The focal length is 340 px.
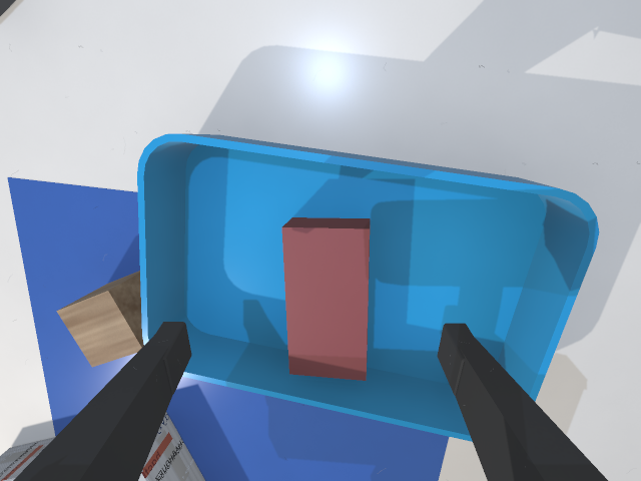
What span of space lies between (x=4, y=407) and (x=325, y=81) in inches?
12.95

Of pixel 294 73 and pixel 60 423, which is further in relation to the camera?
pixel 60 423

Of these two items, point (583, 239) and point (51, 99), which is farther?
point (51, 99)

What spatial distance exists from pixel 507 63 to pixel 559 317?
4.28 inches

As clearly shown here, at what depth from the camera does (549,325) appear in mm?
143

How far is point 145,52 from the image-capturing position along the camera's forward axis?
0.17m

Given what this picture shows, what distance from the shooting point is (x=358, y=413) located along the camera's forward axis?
0.17 metres

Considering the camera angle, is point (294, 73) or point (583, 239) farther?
point (294, 73)

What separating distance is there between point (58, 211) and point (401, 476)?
26.7 cm

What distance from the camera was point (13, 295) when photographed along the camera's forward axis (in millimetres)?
226

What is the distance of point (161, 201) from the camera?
164 mm

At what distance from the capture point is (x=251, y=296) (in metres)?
0.20

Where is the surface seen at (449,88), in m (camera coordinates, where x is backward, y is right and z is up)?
(-0.154, 0.058, 0.068)

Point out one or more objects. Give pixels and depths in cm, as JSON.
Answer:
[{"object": "block", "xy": [327, 296], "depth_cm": 16.5}, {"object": "tray", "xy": [415, 268], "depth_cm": 17.6}]

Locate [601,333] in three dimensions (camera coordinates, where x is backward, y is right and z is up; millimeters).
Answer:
(-174, 143, -47)

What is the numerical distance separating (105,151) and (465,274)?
203 mm

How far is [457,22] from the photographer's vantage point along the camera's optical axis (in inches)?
5.76

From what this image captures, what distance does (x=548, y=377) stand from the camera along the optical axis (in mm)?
185
